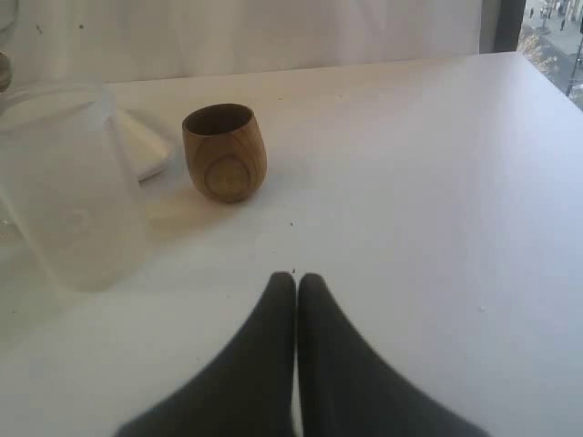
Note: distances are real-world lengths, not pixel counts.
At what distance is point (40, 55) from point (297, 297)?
0.843 meters

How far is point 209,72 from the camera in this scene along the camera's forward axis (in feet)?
2.609

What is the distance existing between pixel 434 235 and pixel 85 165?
0.939 ft

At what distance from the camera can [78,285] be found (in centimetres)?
37.7

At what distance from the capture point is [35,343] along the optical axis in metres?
0.346

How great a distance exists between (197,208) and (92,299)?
13.7 centimetres

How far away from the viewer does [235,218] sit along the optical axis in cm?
44.7

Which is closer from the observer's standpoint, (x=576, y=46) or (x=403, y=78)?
(x=403, y=78)

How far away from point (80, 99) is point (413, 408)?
339mm

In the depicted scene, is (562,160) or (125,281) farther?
(562,160)

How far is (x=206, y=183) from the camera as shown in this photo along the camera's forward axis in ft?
1.451

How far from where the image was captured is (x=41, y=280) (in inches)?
15.94

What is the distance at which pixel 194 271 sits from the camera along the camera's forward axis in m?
0.390

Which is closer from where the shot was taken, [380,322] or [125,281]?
[380,322]

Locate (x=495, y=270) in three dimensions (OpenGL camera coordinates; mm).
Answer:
(159, -57, -351)

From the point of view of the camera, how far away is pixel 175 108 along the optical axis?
70.8 cm

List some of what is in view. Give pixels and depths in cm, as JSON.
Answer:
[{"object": "wooden cup", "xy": [225, 155], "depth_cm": 42.3}]

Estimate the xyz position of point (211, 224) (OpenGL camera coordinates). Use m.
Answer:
(-0.078, -0.027, -0.444)
